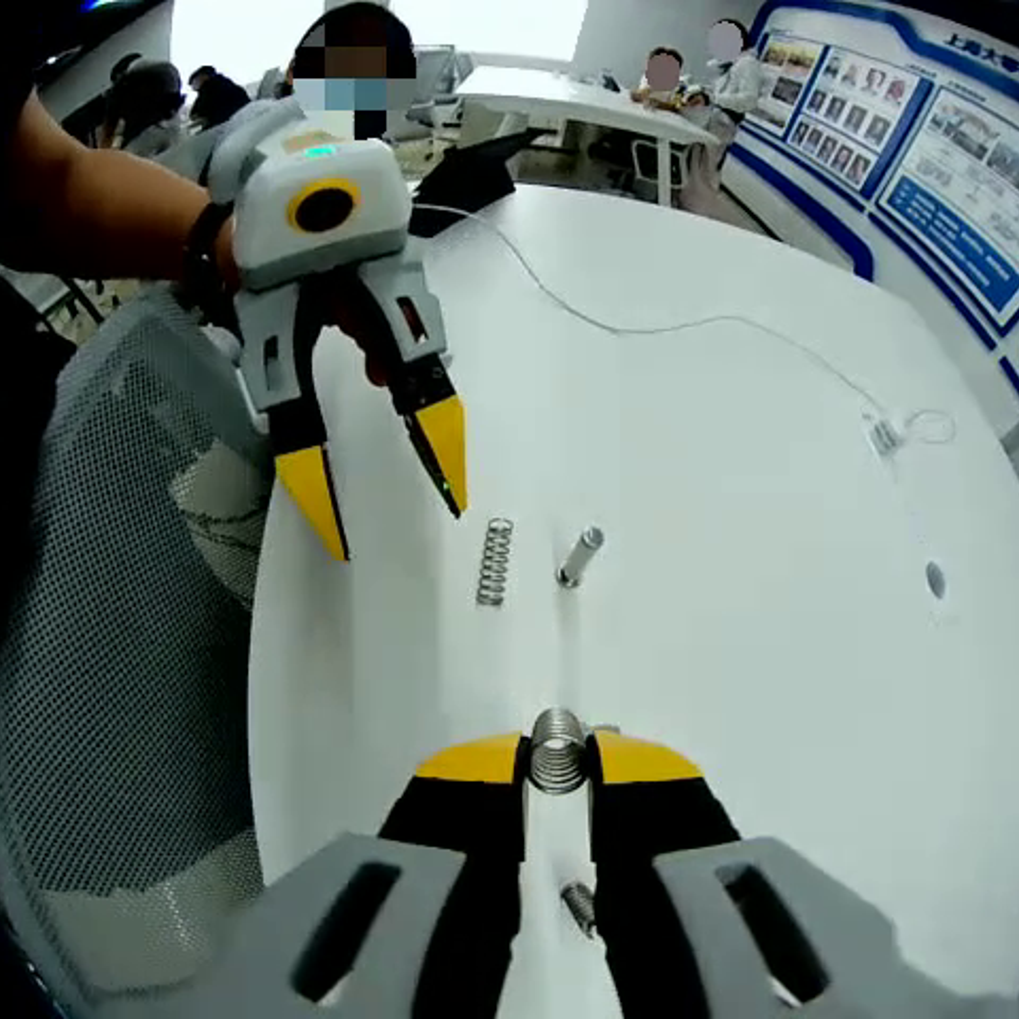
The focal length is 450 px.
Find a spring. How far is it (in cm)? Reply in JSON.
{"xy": [493, 578], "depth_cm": 26.3}
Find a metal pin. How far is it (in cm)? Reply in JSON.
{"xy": [591, 540], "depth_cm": 22.5}
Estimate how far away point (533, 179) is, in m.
2.290
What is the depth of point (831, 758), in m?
0.246
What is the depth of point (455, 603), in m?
0.254
